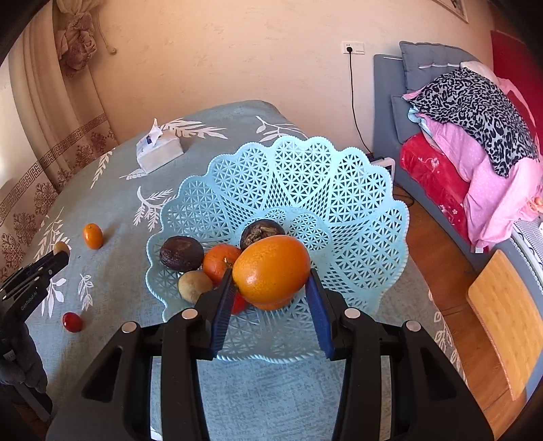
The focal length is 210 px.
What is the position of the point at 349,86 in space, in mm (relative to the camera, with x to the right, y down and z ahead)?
(522, -883, 1074)

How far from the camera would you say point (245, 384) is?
0.116m

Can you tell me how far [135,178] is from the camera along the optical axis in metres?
0.366

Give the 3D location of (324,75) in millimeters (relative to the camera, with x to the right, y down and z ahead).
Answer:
(340, -897, 1006)

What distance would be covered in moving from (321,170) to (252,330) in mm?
167

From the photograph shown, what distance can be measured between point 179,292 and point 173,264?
0.078 ft

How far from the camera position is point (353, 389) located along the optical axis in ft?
0.134

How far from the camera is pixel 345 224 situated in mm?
185

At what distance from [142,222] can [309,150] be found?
0.812ft

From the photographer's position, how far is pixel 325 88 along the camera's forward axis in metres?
1.069

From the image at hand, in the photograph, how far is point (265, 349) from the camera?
0.349ft

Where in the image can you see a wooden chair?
(509, 319)

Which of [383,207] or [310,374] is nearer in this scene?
[310,374]

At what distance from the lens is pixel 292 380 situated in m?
0.113

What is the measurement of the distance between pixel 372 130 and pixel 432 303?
5.076ft

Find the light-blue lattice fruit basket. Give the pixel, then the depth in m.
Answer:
(356, 210), 0.180 m

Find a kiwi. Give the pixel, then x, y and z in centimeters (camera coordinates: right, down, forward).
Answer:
[194,285], at (-5.5, 4.6, 14.2)

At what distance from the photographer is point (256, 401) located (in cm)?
10.5

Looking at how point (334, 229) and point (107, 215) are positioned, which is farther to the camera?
point (107, 215)
